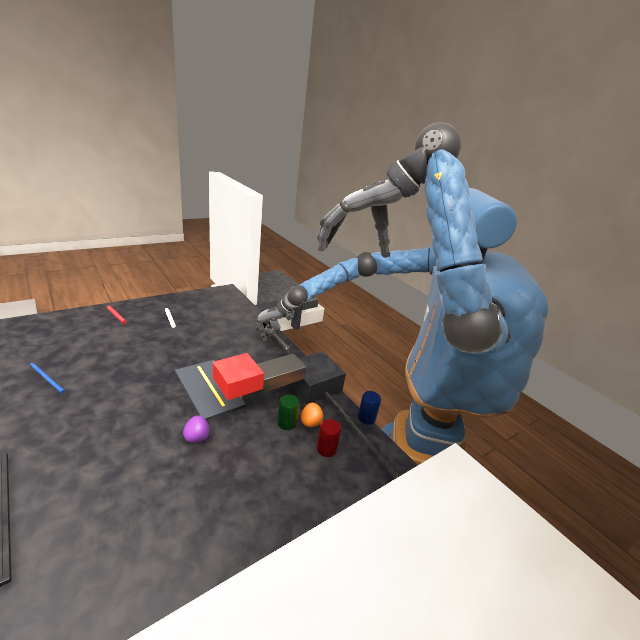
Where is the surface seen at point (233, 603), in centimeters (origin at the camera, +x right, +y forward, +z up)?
(-13.1, 58.3, -43.1)

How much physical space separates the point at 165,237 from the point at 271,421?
3.76 meters

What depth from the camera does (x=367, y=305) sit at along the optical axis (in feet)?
11.97

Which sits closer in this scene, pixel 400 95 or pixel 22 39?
pixel 22 39

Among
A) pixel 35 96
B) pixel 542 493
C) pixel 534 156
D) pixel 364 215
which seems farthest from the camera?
pixel 364 215

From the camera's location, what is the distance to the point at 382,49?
3.89m

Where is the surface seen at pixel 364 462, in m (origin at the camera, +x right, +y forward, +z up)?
(0.126, 1.083, -0.402)

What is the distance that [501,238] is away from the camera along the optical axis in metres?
0.97

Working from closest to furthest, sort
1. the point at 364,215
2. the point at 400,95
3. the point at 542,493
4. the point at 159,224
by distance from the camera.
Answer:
the point at 542,493 < the point at 400,95 < the point at 159,224 < the point at 364,215

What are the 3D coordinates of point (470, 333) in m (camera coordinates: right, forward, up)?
(0.237, 0.605, -0.021)

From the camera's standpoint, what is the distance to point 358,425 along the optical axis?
1206 mm

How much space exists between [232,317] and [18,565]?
1062 mm

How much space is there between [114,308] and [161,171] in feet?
9.66

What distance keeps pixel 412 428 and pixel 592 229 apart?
2333mm

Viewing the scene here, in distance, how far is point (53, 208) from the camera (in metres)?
3.63

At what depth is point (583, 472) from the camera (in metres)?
2.17

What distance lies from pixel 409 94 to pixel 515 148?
128.3 centimetres

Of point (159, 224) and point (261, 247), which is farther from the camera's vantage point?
point (261, 247)

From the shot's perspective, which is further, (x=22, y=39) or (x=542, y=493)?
(x=22, y=39)

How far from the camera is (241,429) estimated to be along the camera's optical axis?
3.707ft

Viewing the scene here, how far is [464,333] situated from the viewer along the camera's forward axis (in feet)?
2.00

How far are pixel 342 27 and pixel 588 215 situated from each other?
338.6 centimetres

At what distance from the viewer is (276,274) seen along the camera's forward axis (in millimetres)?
2522
